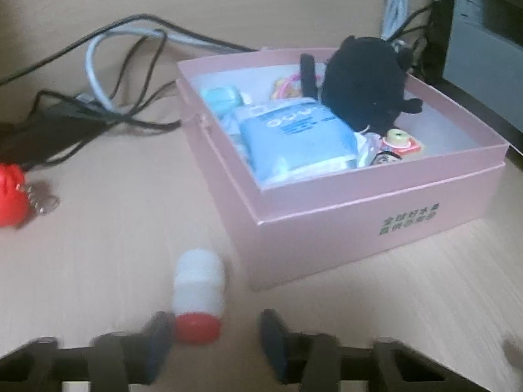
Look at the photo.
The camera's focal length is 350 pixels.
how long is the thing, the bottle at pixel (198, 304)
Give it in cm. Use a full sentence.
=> The longest visible dimension of the bottle at pixel (198, 304) is 4.6cm.
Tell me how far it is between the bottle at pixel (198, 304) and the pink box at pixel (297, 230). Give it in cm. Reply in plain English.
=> Straight-line distance, the bottle at pixel (198, 304) to the pink box at pixel (297, 230): 5.5cm.
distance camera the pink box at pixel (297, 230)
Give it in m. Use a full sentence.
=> From where the picture was taken, the pink box at pixel (297, 230) is about 0.151m away.
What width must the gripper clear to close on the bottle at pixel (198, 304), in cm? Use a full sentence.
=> A grasp on the bottle at pixel (198, 304) requires a jaw opening of about 2.4cm.
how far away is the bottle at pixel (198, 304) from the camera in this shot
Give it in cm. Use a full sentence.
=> The bottle at pixel (198, 304) lies at roughly 15.1cm from the camera.
